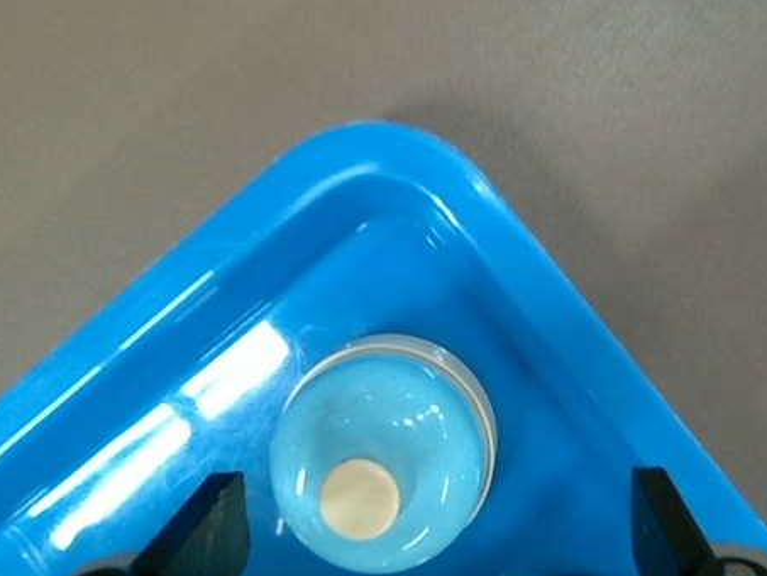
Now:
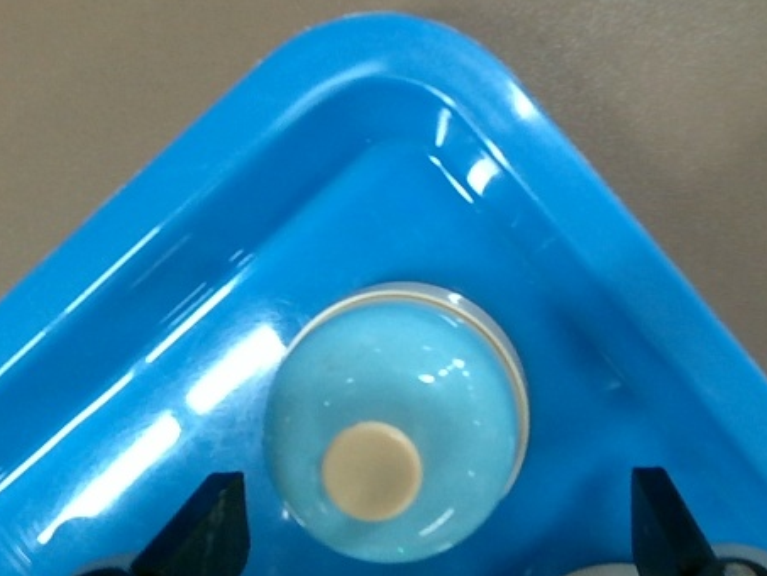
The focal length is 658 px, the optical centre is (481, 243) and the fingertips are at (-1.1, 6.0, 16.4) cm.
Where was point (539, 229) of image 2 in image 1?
[502, 299]
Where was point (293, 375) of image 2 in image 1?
[297, 416]
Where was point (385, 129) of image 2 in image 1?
[379, 208]
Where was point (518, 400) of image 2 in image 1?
[486, 438]
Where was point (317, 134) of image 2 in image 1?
[322, 216]
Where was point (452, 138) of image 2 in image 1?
[435, 219]
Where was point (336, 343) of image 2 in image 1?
[334, 390]
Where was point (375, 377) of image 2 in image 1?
[365, 421]
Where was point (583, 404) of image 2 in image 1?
[543, 440]
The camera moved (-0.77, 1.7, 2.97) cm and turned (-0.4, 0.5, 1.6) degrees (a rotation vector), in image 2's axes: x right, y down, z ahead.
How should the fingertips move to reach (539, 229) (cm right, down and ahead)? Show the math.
Match in image 1: (502, 299)
Lens distortion: small
Without the rotation = (502, 299) rotated by (0.4, -0.5, -1.6) degrees = (498, 294)
Disparity in y = 294 - 229 = 65 px
Pixels from centre = 294 - 243 = 51 px
Depth = (focal length * move down - pixels from centre * move ahead) / disparity = (658 * 1.7 - 51 * 2.97) / 65 = (1118.6 - 151.47) / 65 = 967.13 / 65 = 14.9 cm
Right of the camera = (x - centre x) * depth / focal length = (539 - 481) * 14.9 / 658 = 1.3 cm
Down from the camera = (y - centre y) * depth / focal length = (229 - 243) * 14.9 / 658 = -0.3 cm
Offset = (right, down, depth) - fingertips = (1.3, -0.3, 14.9) - (-1.1, 6.0, 16.4) = (2.4, -6.3, -1.5) cm
Between the fingers? no
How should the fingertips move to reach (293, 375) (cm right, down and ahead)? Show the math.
Match in image 1: (297, 416)
Lens distortion: small
Without the rotation = (297, 416) rotated by (0.4, -0.5, -1.6) degrees = (296, 417)
Disparity in y = 417 - 375 = 42 px
Pixels from centre = 417 - 243 = 174 px
Depth = (focal length * move down - pixels from centre * move ahead) / disparity = (658 * 1.7 - 174 * 2.97) / 42 = (1118.6 - 516.78) / 42 = 601.82 / 42 = 14.3 cm
Right of the camera = (x - centre x) * depth / focal length = (293 - 481) * 14.3 / 658 = -4.1 cm
Down from the camera = (y - centre y) * depth / focal length = (375 - 243) * 14.3 / 658 = 2.9 cm
Offset = (right, down, depth) - fingertips = (-4.1, 2.9, 14.3) - (-1.1, 6.0, 16.4) = (-3.0, -3.1, -2.1) cm
Between the fingers? no
